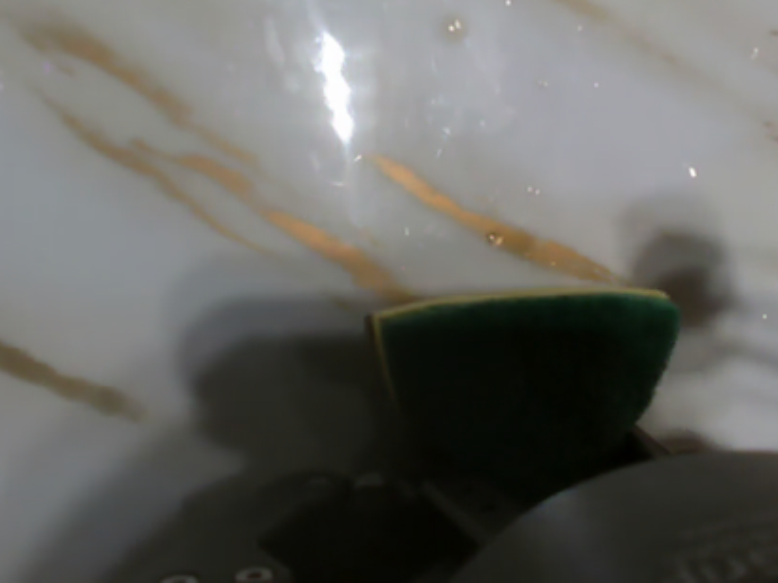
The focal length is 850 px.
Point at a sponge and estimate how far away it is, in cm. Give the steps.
Position in the image: (525, 371)
Opposite edges: (399, 405), (656, 387)
Apparent size = √((656 - 399)² + (405 - 387)²) = 258 px
Physical size ≈ 4.8 cm
Distance from the camera = focal length × physical size / apparent size = 850 × 4.8 / 258 = 15.8 cm
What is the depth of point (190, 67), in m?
0.207
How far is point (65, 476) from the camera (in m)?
0.209
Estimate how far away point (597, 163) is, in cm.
21.6
